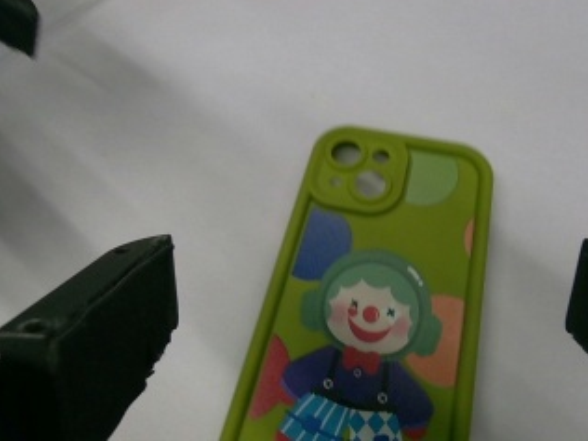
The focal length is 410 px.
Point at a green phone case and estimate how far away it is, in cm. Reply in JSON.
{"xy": [360, 365], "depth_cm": 13.5}
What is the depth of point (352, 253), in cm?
15.3
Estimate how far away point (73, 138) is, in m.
0.20
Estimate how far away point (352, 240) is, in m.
0.15
